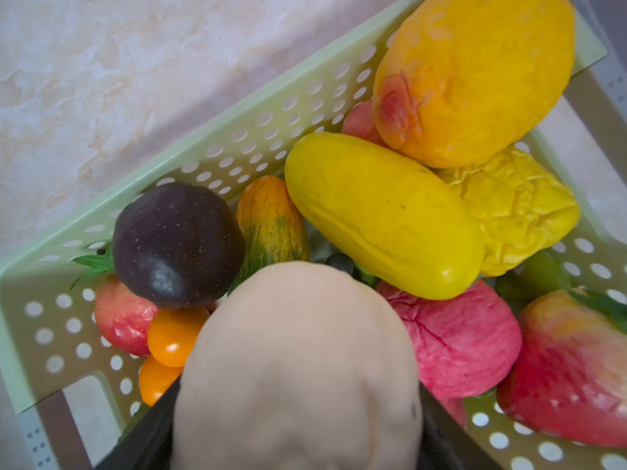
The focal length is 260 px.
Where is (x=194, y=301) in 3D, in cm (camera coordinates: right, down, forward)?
(-5.5, 2.9, 11.8)

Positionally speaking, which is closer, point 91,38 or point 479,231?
point 479,231

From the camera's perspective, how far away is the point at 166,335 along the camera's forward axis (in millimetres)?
133

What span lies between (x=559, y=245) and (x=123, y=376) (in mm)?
273

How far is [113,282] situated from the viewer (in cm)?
15.2

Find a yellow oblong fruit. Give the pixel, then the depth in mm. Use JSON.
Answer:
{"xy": [380, 216], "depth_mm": 115}

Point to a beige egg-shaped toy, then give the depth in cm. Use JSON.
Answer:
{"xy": [295, 346], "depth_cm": 6.7}

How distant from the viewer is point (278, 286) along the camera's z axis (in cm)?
7.6

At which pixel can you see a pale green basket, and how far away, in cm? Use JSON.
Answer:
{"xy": [51, 325], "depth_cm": 13.3}

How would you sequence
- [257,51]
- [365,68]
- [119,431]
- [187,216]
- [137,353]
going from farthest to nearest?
[257,51] → [137,353] → [365,68] → [187,216] → [119,431]

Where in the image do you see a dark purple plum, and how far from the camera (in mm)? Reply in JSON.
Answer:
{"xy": [177, 244], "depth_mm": 108}

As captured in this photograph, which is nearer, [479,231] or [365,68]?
[479,231]

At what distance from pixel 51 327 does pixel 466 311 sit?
0.208m

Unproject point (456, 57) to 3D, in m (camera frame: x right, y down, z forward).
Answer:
(0.052, -0.061, 0.097)

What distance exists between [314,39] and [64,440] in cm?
27.5

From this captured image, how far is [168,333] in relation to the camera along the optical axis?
132 millimetres

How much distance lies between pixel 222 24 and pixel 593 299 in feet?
0.929

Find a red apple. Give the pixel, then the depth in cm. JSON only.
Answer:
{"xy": [596, 374], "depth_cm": 11.1}

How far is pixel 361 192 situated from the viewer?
4.75 inches

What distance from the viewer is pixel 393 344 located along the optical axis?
3.04 inches

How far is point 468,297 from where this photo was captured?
0.125 m

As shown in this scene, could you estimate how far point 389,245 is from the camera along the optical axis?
0.376ft
